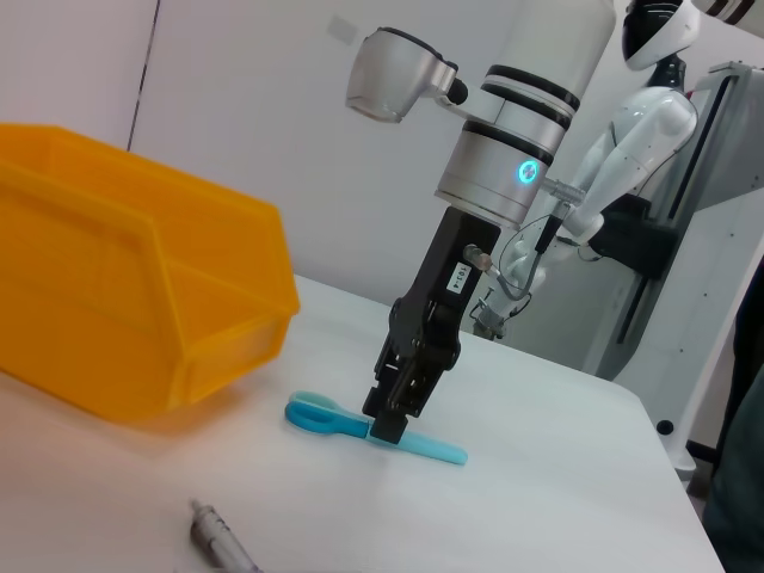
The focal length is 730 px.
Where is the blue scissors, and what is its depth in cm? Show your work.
Pixel: (324, 416)
Edge pixels: (286, 404), (465, 463)
Size in the image = √((465 − 286)² + (463 − 404)²) = 188 px
Actual size ≈ 12.1 cm
Distance from the camera = focal length × actual size ÷ size in the image = 730 × 12.1 ÷ 188 = 47.0 cm
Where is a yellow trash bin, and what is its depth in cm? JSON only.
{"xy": [109, 324], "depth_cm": 37.4}
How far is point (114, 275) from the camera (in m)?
0.365
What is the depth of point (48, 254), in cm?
37.7
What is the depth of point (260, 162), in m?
0.800
